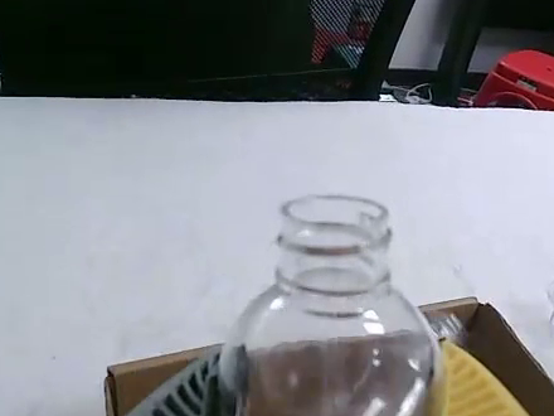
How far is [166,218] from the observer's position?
1.107 ft

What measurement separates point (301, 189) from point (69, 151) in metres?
0.15

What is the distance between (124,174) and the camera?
0.37m

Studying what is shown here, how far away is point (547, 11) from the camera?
86.02 inches

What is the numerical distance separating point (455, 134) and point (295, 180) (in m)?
0.18

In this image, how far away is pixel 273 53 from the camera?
664 mm

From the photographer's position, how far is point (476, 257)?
1.157ft

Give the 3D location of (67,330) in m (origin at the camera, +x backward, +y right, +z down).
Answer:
(-0.263, -0.095, 0.056)

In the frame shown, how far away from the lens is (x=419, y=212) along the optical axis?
0.38 meters

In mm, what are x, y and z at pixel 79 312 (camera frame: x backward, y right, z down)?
(-273, -93, 49)

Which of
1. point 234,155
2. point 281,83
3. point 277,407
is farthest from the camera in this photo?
point 281,83

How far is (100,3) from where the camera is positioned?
1.910ft

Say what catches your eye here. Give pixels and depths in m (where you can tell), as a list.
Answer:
- uncapped bottle [333, 313]
- cardboard box [145, 377]: 0.189 m

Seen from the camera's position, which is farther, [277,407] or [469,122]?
[469,122]

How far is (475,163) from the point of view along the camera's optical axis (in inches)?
17.81

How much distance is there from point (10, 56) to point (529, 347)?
0.58 m

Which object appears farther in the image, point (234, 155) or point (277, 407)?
point (234, 155)

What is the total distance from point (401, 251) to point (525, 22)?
2188 mm
